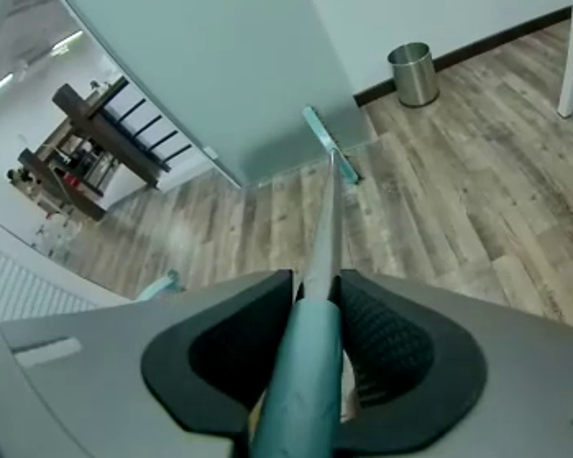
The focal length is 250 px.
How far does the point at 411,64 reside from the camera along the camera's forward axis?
3.008 feet

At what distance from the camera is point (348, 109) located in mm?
1042

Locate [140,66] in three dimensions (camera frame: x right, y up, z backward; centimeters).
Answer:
(-70.9, 68.9, -90.6)

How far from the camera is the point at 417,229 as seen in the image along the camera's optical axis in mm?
890

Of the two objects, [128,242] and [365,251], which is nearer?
[365,251]

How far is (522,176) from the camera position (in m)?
0.696

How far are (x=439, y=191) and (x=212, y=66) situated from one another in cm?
110.8

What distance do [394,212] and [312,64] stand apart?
71.7 centimetres

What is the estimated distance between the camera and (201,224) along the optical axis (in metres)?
1.656

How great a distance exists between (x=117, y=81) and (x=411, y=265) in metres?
2.015

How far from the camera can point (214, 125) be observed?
3.899 ft

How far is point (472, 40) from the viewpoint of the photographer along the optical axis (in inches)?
35.66

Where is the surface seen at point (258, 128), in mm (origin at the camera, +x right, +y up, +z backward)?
(-152, 498, -1186)

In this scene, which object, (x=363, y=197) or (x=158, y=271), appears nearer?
(x=363, y=197)

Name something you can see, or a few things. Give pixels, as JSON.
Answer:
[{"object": "broom handle", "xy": [293, 401]}]

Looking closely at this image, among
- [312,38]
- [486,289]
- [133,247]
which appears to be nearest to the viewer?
[486,289]

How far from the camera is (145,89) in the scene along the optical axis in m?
1.011

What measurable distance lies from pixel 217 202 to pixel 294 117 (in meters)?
0.833
